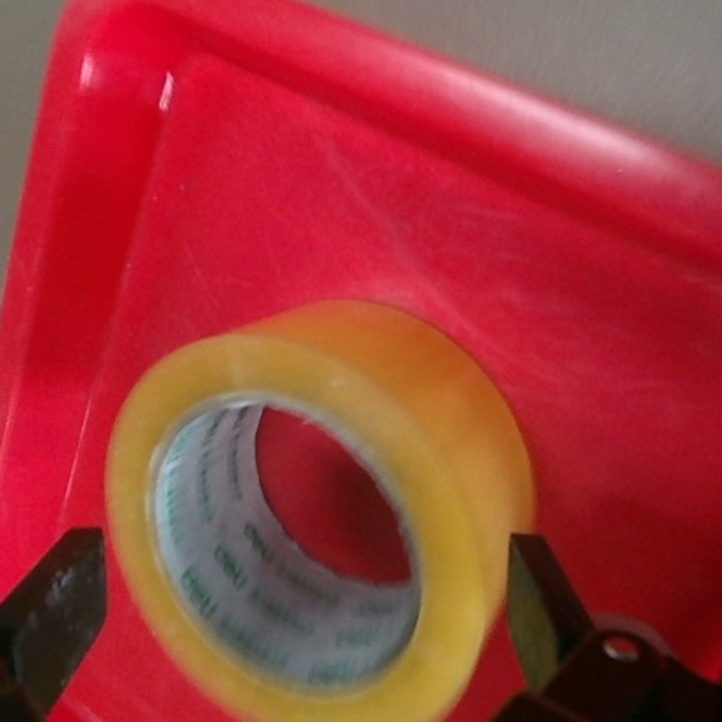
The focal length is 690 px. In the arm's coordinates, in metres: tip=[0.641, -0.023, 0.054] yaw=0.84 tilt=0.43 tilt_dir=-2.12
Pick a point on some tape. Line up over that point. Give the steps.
Tape: pixel (281, 637)
Spot straight below the gripper: (399, 456)
Error right in the image: about -0.025 m
Error up in the image: about -0.048 m
Image right, in the arm's axes = (cos(yaw), sin(yaw)) = (cos(0.84), sin(0.84)) = (0.667, 0.745)
Image up, in the arm's axes = (-sin(yaw), cos(yaw)) = (-0.745, 0.667)
Move = error right * image right + error up * image up = -0.025 * (0.667, 0.745) + (-0.048) * (-0.745, 0.667) = (0.019, -0.051) m
Goal = tip + move = (0.641, -0.023) + (0.019, -0.051) = (0.660, -0.074) m
Length of the move = sqrt(0.019^2 + (-0.051)^2) = 0.054 m
Lined up to begin with (within 0.02 m)? 0.054 >= 0.02, so no
